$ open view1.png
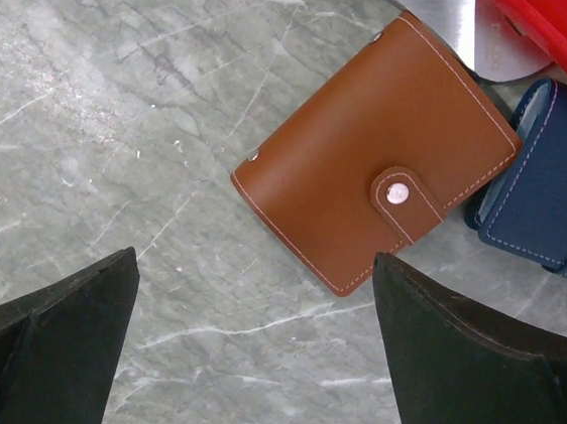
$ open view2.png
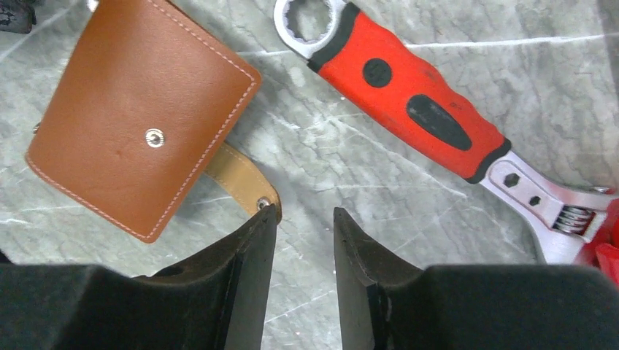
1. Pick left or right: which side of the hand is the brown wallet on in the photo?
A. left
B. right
A.
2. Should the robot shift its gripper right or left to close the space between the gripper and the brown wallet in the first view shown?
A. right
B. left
A.
